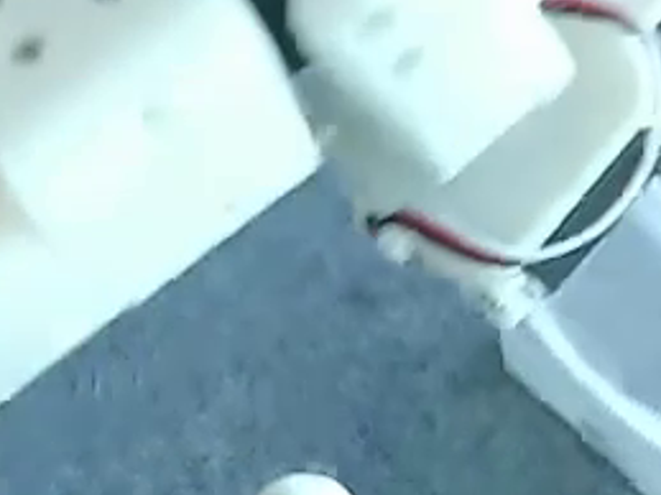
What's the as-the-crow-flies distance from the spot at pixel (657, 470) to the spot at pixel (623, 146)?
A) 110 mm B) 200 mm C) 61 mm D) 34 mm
A) 110 mm
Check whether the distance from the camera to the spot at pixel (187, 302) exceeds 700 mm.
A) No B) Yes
A) No
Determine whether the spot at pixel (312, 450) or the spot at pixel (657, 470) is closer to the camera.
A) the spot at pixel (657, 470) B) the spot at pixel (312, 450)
A) the spot at pixel (657, 470)
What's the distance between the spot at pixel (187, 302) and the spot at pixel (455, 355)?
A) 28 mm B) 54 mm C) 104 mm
C) 104 mm
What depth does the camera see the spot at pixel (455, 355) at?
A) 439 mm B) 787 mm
A) 439 mm
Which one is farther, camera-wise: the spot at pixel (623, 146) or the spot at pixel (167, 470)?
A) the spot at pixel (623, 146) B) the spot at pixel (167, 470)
B) the spot at pixel (167, 470)
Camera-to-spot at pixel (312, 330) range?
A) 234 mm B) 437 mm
B) 437 mm
